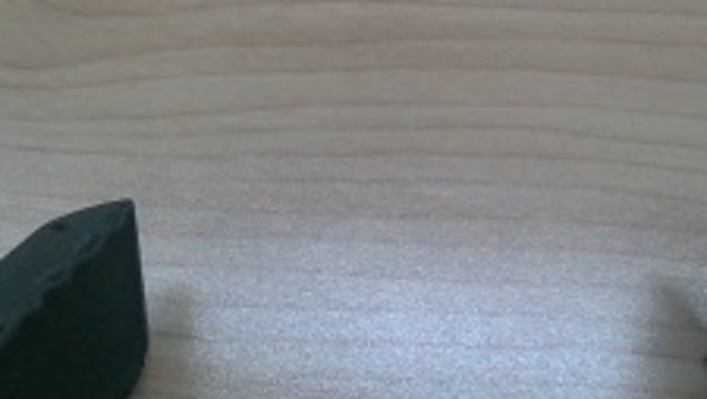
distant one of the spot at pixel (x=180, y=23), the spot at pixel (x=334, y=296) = the spot at pixel (x=180, y=23)
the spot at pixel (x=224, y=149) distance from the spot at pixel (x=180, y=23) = 31 millimetres
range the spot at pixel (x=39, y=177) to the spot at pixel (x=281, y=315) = 49 millimetres
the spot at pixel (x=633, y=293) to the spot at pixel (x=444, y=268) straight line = 30 millimetres
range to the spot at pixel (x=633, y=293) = 107 millimetres
